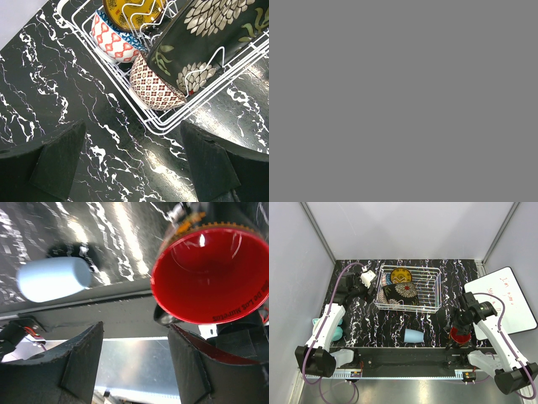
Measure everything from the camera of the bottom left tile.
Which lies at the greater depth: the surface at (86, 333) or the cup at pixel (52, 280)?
cup at pixel (52, 280)

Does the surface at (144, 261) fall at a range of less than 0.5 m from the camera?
Yes

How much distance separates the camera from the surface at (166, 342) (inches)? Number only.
15.8

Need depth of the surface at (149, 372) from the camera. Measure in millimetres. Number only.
530

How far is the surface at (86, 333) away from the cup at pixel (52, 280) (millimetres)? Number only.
197

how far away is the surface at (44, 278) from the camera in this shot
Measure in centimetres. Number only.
26.8

